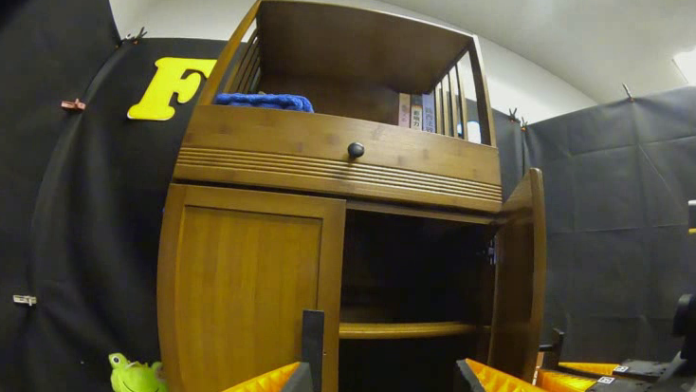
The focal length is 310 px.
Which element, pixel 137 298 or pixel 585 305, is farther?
pixel 585 305

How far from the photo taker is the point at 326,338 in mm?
392

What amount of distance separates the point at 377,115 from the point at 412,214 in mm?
561

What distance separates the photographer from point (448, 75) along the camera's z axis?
83.8 centimetres

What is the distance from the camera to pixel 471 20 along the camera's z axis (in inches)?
70.12

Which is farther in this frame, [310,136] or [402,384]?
[402,384]

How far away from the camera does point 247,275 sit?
1.311 ft

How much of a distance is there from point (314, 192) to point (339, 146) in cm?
9.5

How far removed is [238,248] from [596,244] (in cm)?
118.5

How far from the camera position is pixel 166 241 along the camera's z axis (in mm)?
387

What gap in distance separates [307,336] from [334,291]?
0.08m

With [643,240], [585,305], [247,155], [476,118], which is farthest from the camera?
[476,118]

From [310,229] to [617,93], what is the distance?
10.303ft

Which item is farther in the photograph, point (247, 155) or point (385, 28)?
point (385, 28)

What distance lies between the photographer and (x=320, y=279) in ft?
1.36

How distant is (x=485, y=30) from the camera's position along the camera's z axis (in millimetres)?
1841

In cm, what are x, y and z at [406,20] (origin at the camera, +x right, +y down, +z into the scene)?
(13.7, -53.6, 67.5)

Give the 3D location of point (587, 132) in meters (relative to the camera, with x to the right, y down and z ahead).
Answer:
(1.026, -0.351, 1.000)

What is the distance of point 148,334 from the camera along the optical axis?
2.215ft

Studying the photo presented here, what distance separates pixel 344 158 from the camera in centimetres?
47.7

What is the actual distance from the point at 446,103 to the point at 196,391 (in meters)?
0.98

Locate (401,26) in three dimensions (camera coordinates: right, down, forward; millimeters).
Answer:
(128, -527, 697)

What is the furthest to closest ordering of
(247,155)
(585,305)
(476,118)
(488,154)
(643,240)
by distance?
(476,118), (585,305), (643,240), (488,154), (247,155)
